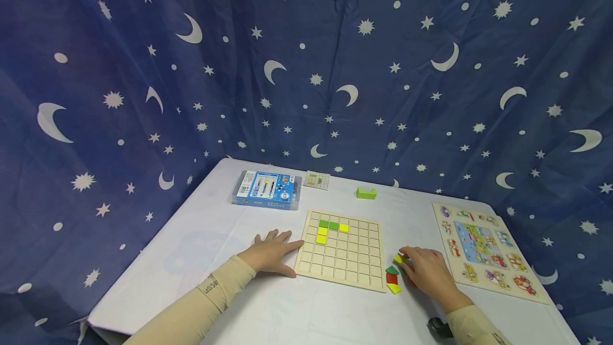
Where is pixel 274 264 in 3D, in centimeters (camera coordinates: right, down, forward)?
(-6.9, 22.0, 49.4)

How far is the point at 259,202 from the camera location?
68.2 centimetres

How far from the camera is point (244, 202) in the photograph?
687mm

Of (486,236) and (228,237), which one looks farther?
(486,236)

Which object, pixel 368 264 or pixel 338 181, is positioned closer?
pixel 368 264

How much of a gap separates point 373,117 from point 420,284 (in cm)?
48.4

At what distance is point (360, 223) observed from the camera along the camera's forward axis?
69.0 centimetres

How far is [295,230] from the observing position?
0.642m

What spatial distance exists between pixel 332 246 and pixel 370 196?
10.09 inches

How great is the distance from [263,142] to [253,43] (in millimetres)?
330

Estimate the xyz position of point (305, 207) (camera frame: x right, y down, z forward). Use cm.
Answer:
(-0.4, 12.1, 71.6)

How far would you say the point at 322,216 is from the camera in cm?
69.3

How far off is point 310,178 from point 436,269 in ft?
1.564

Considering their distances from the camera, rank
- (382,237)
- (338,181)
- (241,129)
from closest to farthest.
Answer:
(382,237) < (241,129) < (338,181)

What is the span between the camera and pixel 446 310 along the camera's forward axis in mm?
437

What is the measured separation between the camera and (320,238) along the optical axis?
628 millimetres

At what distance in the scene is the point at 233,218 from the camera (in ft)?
2.118

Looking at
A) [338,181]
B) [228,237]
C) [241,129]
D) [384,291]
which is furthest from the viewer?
[338,181]

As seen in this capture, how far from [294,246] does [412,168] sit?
0.514 metres

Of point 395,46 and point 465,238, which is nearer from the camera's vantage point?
point 395,46

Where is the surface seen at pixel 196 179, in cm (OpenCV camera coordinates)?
(-35.9, 2.5, 74.7)

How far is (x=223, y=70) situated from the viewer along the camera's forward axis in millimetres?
628

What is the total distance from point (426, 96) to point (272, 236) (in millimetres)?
581
